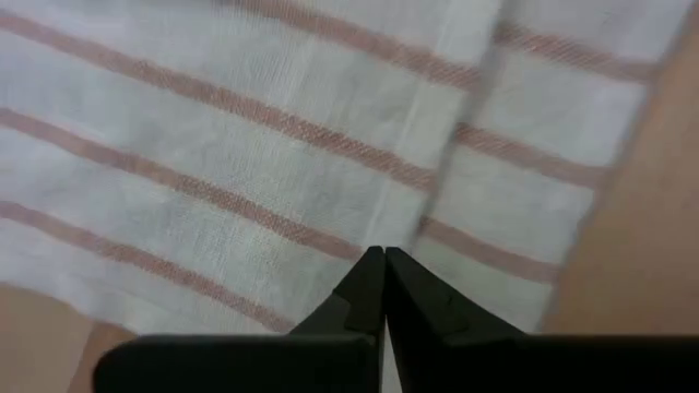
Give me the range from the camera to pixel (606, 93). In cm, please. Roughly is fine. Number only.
11
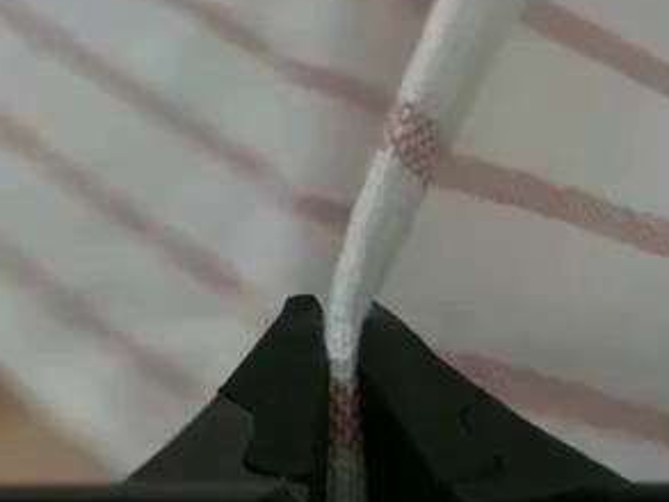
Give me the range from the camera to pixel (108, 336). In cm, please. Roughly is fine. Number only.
21
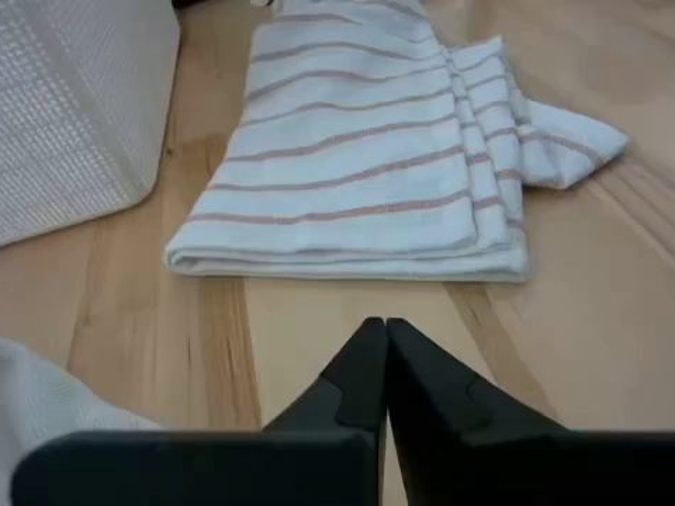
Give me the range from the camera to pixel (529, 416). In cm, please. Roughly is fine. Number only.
6
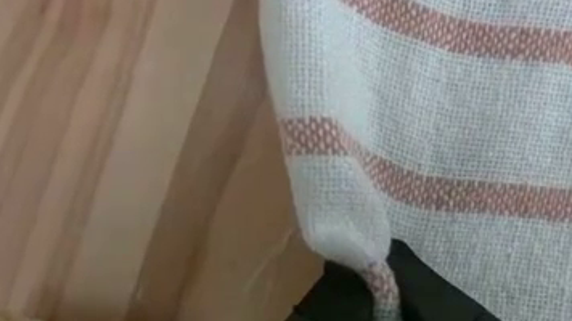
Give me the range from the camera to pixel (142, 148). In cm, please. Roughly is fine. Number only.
11
